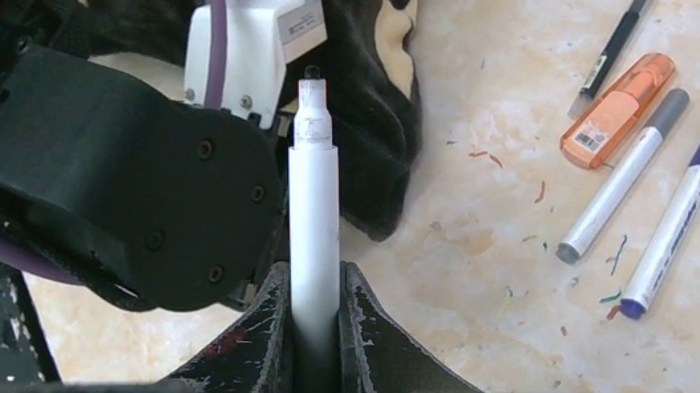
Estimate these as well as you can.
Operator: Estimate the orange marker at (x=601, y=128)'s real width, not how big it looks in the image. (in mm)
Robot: roughly 25 millimetres
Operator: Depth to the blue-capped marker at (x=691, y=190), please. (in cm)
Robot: roughly 31.0 centimetres
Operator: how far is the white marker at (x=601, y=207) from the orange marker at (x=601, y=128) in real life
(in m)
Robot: roughly 0.048 metres
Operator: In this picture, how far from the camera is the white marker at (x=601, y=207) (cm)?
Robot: roughly 32.2 centimetres
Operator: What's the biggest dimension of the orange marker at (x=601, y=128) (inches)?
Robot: roughly 3.5 inches
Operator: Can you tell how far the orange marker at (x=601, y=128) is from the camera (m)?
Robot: roughly 0.334 metres
